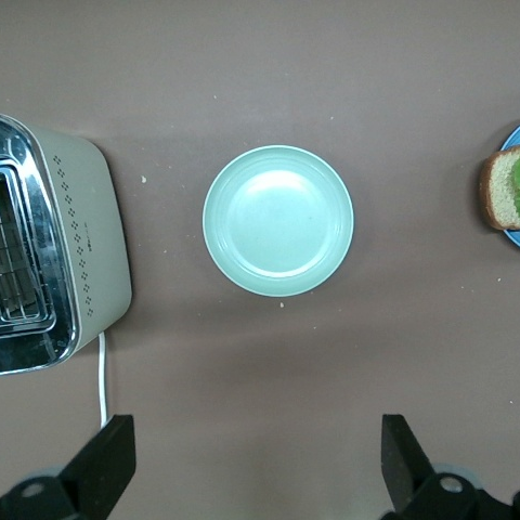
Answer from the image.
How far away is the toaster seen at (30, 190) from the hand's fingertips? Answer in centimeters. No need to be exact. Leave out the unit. 34
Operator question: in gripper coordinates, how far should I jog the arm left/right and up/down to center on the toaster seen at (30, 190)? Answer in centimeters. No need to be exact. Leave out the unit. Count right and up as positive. (-23, 11)
